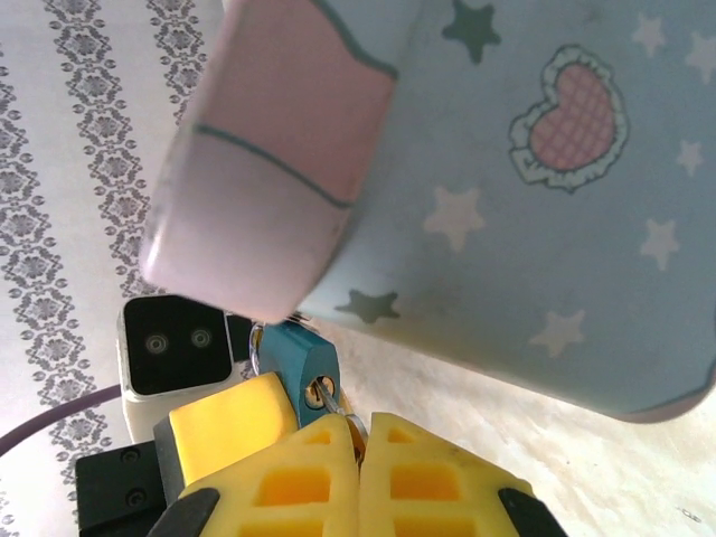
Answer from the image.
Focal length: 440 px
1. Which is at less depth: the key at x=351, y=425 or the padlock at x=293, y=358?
the key
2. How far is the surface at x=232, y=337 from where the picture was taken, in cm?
19.7 cm
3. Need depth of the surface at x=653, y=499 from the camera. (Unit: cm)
15.3 cm
